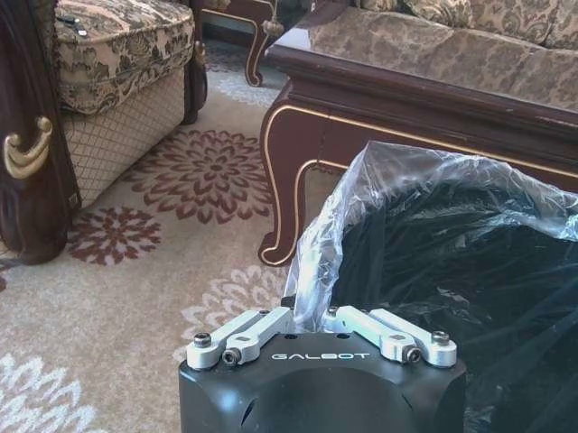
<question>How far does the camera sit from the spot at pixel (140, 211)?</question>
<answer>About 96.3 cm.</answer>
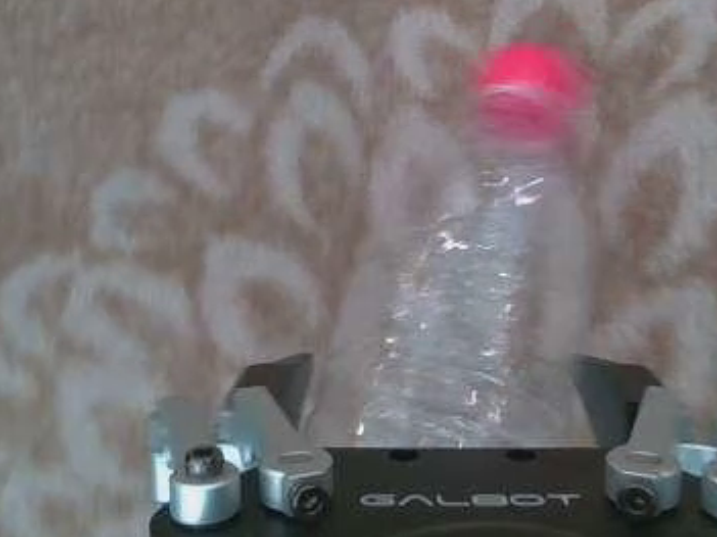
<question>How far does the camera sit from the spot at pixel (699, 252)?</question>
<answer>About 23.8 cm.</answer>
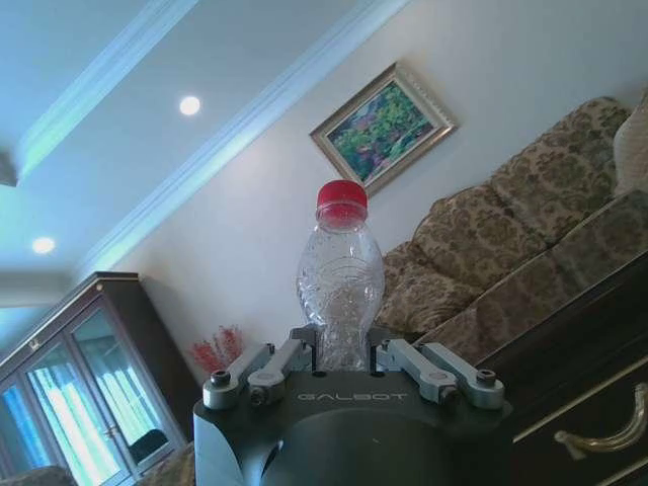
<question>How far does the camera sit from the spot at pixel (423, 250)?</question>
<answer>About 231.1 cm.</answer>
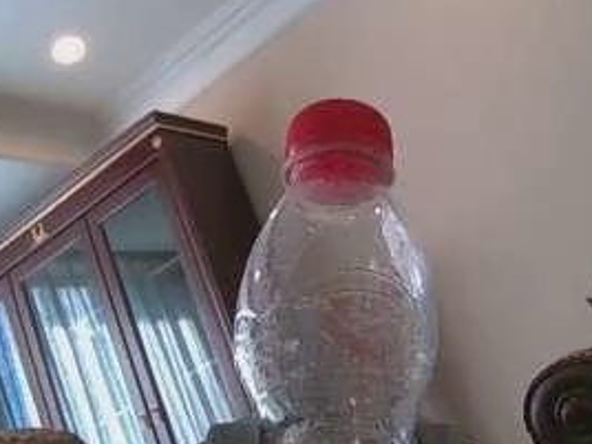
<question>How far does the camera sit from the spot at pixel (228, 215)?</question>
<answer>About 322.0 cm.</answer>
